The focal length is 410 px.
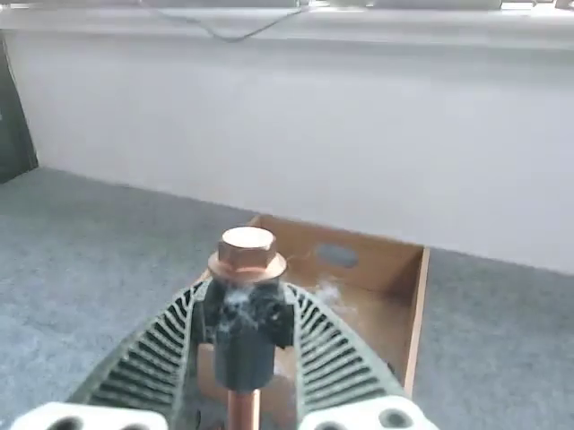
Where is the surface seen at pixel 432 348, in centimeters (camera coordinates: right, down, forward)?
(13.6, 12.6, 36.6)

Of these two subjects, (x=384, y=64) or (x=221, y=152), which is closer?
(x=384, y=64)

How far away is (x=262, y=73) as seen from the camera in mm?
492

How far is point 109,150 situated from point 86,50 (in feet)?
0.497

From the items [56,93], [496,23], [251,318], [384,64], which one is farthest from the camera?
[56,93]

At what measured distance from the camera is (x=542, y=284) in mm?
440

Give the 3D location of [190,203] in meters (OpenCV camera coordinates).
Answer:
(-0.137, -0.006, 0.620)

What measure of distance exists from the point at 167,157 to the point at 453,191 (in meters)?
0.401

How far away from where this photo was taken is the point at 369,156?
487 mm

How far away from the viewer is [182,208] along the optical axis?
608 millimetres

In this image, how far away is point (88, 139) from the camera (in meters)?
0.667

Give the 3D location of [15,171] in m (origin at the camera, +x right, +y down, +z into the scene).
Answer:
(-0.470, -0.064, 0.727)

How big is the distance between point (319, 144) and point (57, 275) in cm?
34.3

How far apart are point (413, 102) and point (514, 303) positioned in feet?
0.760

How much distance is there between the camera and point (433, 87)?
424mm

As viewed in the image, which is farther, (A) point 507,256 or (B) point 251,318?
(A) point 507,256

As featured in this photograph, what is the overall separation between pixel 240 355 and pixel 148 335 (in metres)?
0.029

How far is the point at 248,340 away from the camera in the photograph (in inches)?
4.45

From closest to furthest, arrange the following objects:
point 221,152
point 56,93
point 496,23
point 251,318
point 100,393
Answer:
point 100,393, point 251,318, point 496,23, point 221,152, point 56,93

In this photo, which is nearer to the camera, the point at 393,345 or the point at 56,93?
the point at 393,345

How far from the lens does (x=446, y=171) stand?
459 mm

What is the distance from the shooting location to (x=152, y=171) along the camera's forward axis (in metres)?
0.643

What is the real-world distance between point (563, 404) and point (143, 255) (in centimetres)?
44.0
